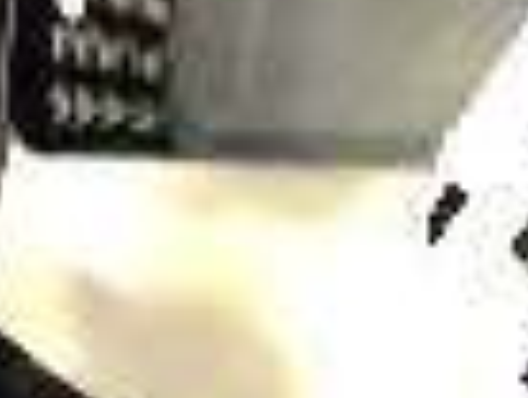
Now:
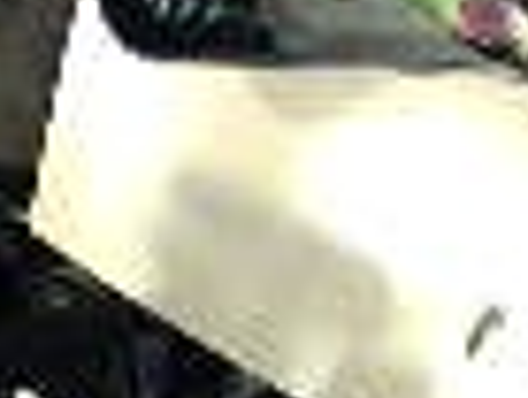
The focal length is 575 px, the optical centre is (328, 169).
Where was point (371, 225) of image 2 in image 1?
[257, 306]
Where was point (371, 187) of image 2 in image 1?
[256, 271]
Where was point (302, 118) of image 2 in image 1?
[196, 207]
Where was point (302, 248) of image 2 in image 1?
[199, 328]
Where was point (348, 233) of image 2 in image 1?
[238, 313]
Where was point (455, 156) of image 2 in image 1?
[327, 241]
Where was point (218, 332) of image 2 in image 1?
out of view
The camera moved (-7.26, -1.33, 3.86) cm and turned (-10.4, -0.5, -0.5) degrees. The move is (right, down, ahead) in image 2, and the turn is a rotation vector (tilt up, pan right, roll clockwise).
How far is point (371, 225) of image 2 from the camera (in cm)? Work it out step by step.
Match in image 1: (257, 306)
Lens distortion: small
With the camera's turn undone = (257, 306) rotated by (10.4, 0.5, 0.5) degrees = (263, 198)
Shift in x = 263 - 371 = -108 px
Pixels from centre = 263 - 328 = -65 px
Depth = (focal length * move right - pixels from centre * move ahead) / shift = (575 * (-7.26) - (-65) * 3.86) / (-108) = (-4174.5 - (-250.9)) / (-108) = -3923.6 / (-108) = 36.3 cm
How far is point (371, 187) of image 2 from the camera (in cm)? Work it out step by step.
Match in image 1: (256, 271)
Lens distortion: small
With the camera's turn undone = (256, 271) rotated by (10.4, 0.5, 0.5) degrees = (262, 165)
Shift in x = 262 - 371 = -109 px
Pixels from centre = 262 - 328 = -66 px
Depth = (focal length * move right - pixels from centre * move ahead) / shift = (575 * (-7.26) - (-66) * 3.86) / (-109) = (-4174.5 - (-254.76)) / (-109) = -3919.74 / (-109) = 36.0 cm
